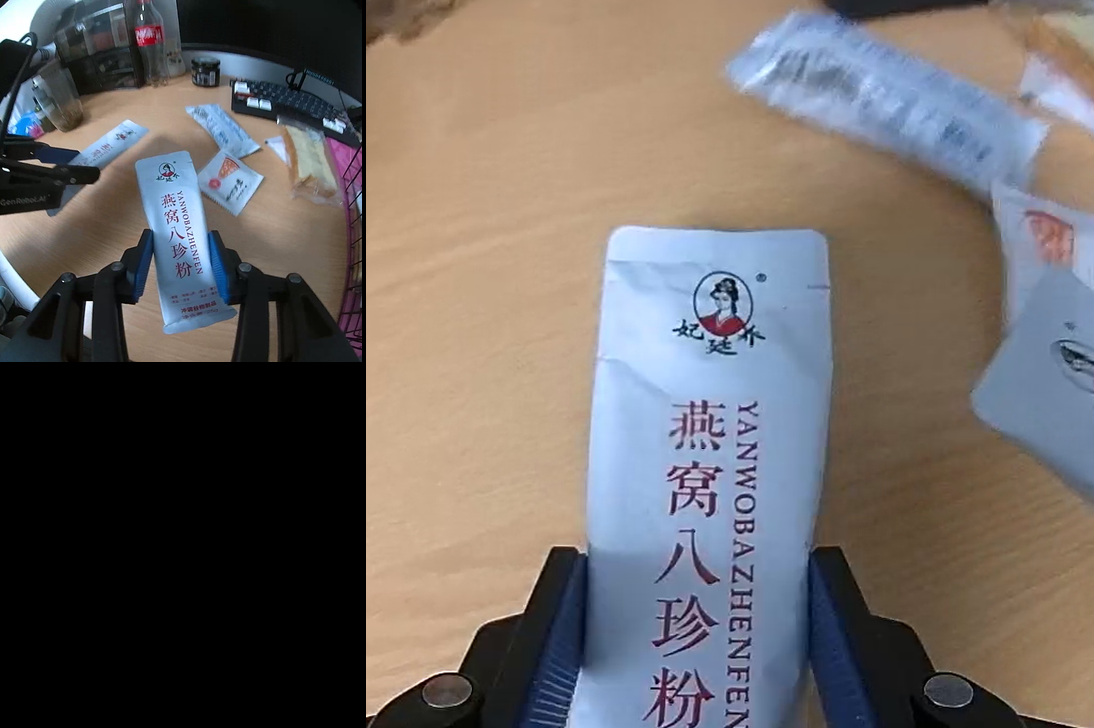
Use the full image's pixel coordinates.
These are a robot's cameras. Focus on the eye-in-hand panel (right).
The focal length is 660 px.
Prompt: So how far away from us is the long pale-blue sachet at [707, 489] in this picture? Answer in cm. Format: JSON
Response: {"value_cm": 11.9}

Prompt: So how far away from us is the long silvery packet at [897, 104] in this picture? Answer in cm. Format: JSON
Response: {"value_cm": 20.9}

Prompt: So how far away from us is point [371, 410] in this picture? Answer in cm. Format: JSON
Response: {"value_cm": 18.0}

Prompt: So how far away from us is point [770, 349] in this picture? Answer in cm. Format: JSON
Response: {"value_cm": 13.4}

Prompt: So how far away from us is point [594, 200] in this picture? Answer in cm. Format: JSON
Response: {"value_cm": 21.6}

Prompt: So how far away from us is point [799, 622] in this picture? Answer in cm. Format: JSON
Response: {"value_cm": 10.9}

